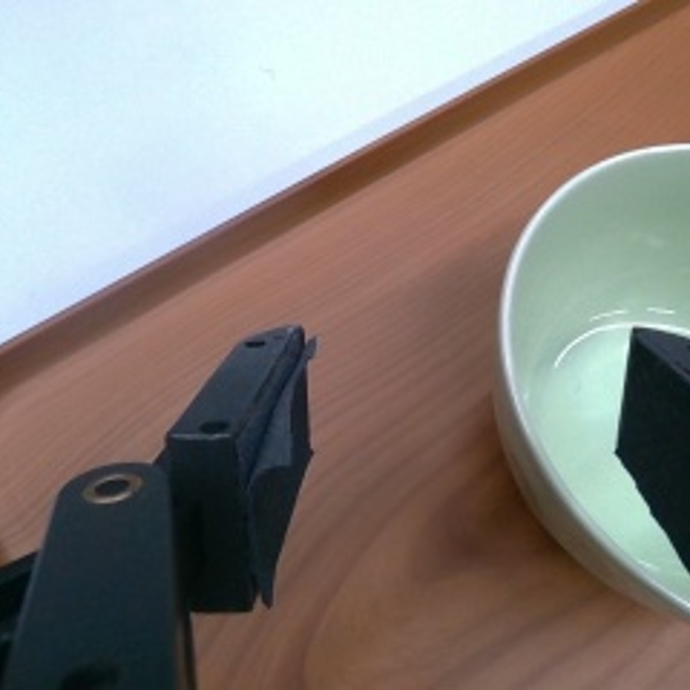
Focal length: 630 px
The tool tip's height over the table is 0.077 m.
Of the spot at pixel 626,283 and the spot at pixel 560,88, the spot at pixel 560,88 is lower.
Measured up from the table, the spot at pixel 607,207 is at 0.055 m.
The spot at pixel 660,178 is 0.060 m above the table.
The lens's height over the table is 0.181 m.
